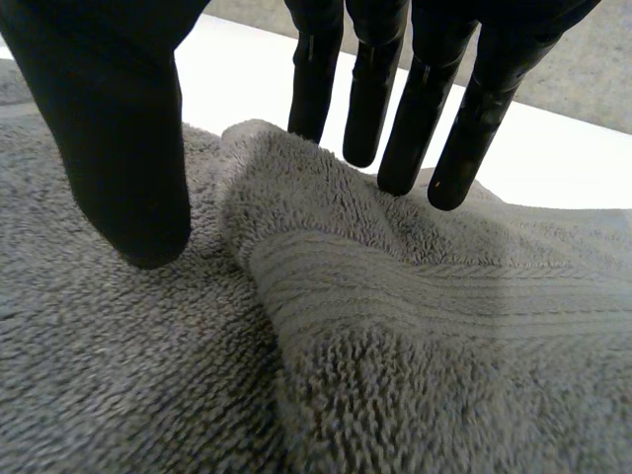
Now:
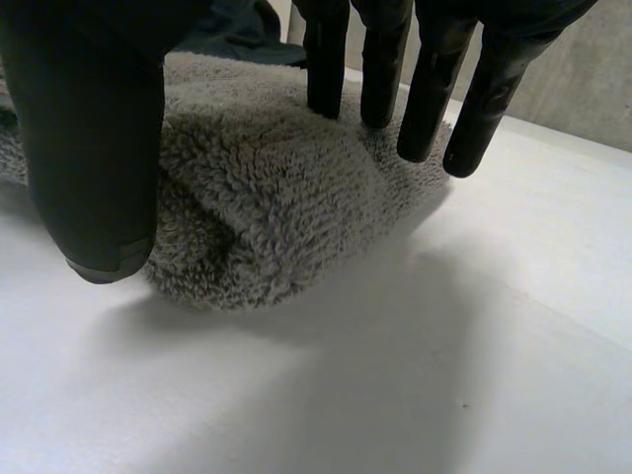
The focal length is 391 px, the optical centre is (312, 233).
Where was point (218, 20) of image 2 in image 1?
out of view
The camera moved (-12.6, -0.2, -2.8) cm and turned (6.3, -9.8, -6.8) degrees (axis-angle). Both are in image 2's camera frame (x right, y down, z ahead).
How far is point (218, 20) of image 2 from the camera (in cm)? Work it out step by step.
Match in image 1: out of view, so can't triangulate
Depth ≈ 63.5 cm
